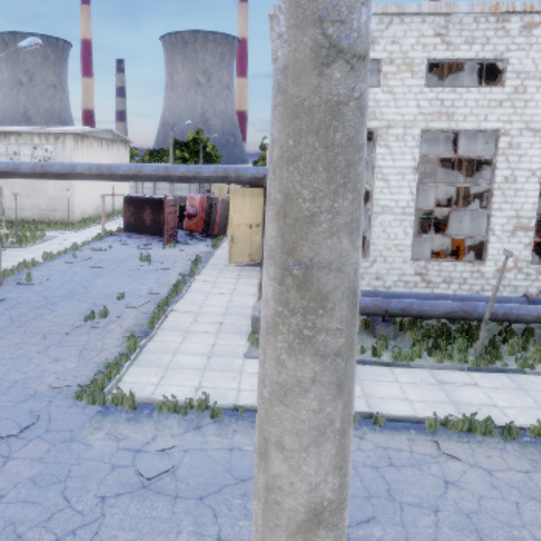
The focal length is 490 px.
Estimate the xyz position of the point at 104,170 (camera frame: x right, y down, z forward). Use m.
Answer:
(-5.34, -3.22, 15.17)

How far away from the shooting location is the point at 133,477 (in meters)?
8.59

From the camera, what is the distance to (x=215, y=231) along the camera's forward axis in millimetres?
36501

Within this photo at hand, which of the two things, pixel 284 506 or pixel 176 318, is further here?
pixel 176 318

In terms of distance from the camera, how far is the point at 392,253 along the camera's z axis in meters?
20.1

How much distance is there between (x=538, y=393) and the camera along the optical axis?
12934 mm

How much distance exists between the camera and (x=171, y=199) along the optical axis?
33137 mm

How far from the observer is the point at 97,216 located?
47117 mm

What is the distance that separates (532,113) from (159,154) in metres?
66.0

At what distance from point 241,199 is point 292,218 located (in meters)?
23.5

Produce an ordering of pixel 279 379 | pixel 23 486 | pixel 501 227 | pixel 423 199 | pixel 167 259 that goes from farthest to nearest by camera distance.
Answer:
pixel 423 199 > pixel 167 259 > pixel 501 227 > pixel 23 486 > pixel 279 379

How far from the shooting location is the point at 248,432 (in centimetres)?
1028

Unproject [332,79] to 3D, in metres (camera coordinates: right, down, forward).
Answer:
(0.20, -0.64, 1.64)

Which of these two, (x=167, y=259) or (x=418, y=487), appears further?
(x=167, y=259)

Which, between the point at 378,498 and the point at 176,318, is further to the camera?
the point at 176,318

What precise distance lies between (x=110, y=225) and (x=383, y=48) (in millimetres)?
30386

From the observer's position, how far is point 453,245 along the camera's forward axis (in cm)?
2463

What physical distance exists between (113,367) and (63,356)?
223cm

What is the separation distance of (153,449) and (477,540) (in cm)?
553

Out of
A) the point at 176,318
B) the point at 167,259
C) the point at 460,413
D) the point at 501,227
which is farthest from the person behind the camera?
the point at 167,259

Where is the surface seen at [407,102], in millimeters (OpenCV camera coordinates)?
(5123, -6413, 18924)

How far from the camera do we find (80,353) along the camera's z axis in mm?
13788

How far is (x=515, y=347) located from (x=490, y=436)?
5903mm
